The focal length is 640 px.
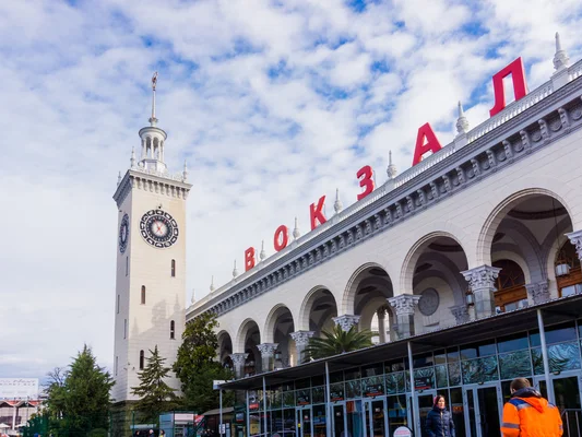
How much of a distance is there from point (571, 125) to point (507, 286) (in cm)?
1069

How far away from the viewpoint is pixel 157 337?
2074 inches

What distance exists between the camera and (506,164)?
77.8 ft

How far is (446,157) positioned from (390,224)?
4.83 m

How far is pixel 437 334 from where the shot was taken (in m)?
17.9

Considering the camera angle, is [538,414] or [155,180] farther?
[155,180]

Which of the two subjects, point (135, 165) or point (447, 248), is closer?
point (447, 248)

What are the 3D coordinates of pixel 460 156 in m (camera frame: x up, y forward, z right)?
(2.44, 25.48, 6.69)

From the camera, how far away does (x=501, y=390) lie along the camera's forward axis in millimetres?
17983

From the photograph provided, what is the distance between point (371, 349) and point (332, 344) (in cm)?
956

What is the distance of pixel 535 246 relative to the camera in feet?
93.2

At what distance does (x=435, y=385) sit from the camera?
793 inches

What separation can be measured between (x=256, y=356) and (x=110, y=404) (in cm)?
1233

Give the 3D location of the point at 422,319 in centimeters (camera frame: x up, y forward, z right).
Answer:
(-541, 3450, 702)

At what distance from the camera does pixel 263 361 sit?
4164cm

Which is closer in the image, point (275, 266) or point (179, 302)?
point (275, 266)

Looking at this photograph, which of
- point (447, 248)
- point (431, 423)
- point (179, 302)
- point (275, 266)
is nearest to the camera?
point (431, 423)

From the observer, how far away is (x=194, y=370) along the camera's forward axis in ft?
155

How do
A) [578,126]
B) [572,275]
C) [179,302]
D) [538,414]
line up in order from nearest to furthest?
[538,414], [578,126], [572,275], [179,302]

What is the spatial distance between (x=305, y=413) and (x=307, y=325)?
11000mm

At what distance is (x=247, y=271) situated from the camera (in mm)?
46276

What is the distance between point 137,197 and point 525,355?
42.2m

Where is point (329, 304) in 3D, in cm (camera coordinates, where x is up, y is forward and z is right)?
(-574, 4307, 256)
